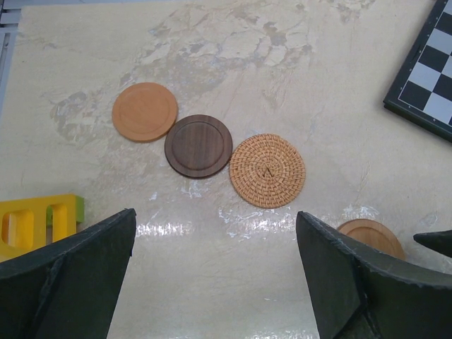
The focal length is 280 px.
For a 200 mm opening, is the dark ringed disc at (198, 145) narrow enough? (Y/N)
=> Y
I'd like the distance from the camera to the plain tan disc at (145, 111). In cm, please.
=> 37.6 cm
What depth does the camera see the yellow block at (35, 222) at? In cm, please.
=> 24.9 cm
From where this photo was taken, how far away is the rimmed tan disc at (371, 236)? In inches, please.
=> 13.1 in
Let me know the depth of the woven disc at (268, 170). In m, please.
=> 0.355 m
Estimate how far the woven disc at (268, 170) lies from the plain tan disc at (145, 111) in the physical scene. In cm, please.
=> 18.5 cm
